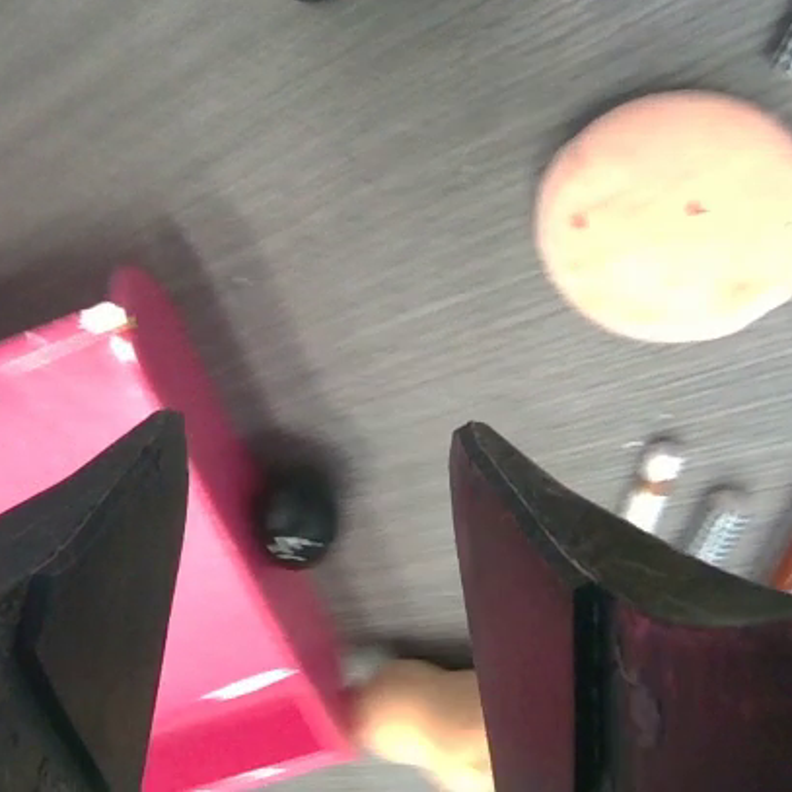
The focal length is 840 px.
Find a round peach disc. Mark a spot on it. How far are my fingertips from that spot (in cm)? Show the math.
Where the fingertips would meet: pixel (313, 437), depth ≈ 14.9 cm
Round peach disc: pixel (682, 207), depth ≈ 18.3 cm
Ahead = object depth - fingertip depth = 18.3 - 14.9 = 3.4 cm
Right of the fingertips ≈ 8.0 cm
Down from the fingertips ≈ -4.6 cm
Total distance = √(ahead² + right² + down²) = √(3.4² + 8.0² + (-4.6)²) = 9.8 cm
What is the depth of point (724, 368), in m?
0.207
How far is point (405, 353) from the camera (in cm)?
23.6
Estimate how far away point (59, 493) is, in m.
0.105
